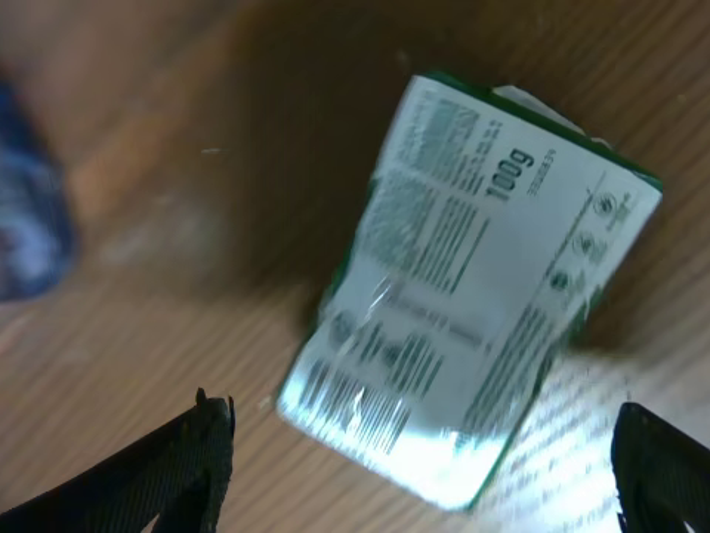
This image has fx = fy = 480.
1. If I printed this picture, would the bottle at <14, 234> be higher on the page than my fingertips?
yes
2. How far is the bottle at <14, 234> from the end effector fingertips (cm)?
12.4 cm
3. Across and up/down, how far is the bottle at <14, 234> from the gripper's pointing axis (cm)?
left 11.2 cm; up 2.5 cm
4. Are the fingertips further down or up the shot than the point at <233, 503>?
up
